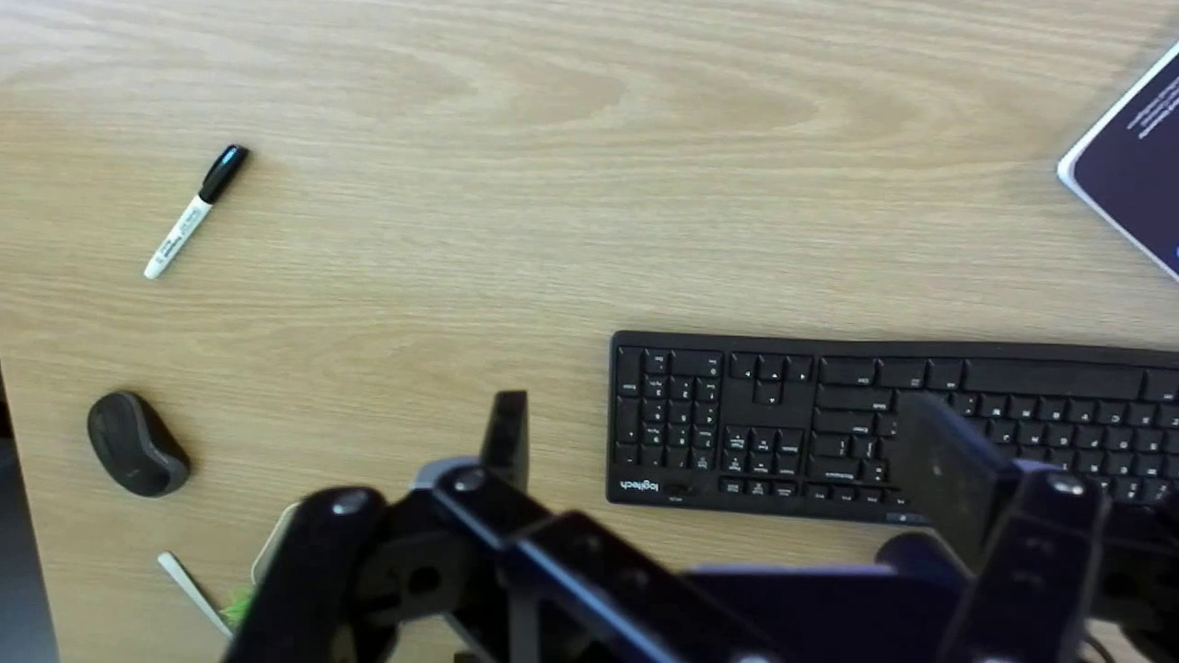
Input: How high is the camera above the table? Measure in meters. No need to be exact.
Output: 0.48
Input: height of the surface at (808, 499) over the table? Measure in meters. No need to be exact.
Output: 0.02
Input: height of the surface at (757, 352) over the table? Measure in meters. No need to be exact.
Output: 0.02
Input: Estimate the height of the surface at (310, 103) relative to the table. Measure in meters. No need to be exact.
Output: 0.00
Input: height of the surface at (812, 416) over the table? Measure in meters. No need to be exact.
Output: 0.02
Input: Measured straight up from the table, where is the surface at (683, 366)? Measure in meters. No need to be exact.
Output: 0.02
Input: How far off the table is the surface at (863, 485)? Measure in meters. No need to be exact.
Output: 0.02
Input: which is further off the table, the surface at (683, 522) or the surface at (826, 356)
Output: surface at (826, 356)
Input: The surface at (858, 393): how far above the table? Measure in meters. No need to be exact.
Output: 0.02
